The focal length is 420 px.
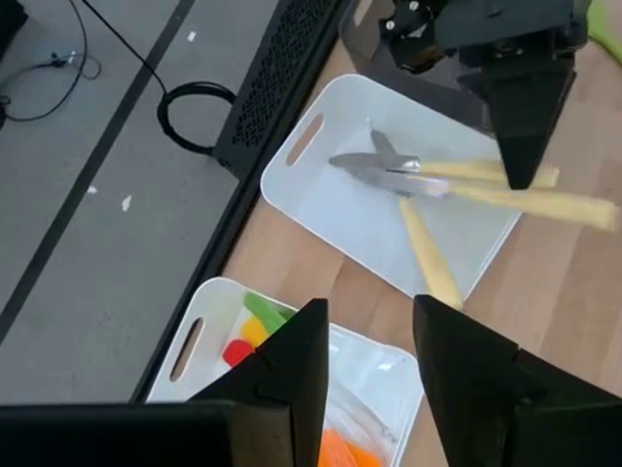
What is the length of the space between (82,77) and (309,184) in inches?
67.82

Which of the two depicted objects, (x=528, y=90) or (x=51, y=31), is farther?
(x=51, y=31)

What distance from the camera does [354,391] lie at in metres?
0.37

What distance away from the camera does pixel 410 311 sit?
37.7cm

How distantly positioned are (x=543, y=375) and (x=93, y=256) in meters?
1.64

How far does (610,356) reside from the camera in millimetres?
327

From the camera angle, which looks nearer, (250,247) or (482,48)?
(482,48)

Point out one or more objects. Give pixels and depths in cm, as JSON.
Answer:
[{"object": "white bin", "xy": [337, 222], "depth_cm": 41.7}]

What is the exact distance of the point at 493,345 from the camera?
0.07 m

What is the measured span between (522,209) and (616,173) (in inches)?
5.84

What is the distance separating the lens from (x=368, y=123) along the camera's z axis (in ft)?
1.38

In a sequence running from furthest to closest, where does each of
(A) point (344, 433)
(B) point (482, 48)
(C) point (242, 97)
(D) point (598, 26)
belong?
(C) point (242, 97) > (D) point (598, 26) > (A) point (344, 433) > (B) point (482, 48)

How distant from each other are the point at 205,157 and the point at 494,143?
128.7 cm

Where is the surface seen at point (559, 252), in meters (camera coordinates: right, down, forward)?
(0.218, 0.017, 0.358)

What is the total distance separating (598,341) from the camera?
0.33 metres

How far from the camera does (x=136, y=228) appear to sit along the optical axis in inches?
58.11

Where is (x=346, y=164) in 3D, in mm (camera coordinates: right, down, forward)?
(36, -69, 419)

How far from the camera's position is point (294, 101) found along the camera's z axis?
45.6 centimetres
